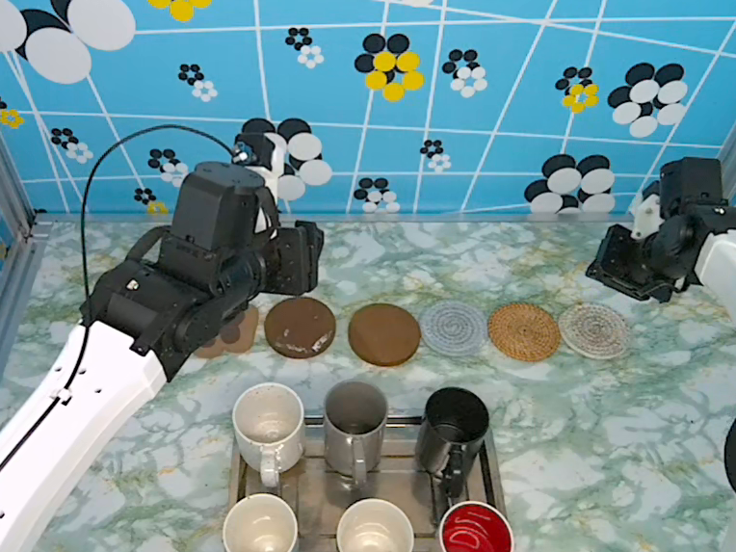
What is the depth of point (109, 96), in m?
1.094
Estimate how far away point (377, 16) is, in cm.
97.6
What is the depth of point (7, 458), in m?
0.444
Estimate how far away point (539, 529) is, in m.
0.888
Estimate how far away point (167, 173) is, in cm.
120.6
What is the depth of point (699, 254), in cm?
70.0
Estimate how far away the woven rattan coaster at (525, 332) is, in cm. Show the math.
Real size ≈ 10.6 cm
Opposite edges: (489, 332), (561, 332)
Size in pixels = 561 − 489 = 72 px
Focal length ≈ 710 px
Depth = focal length × real size ÷ size in pixels = 710 × 10.6 ÷ 72 = 104.5 cm
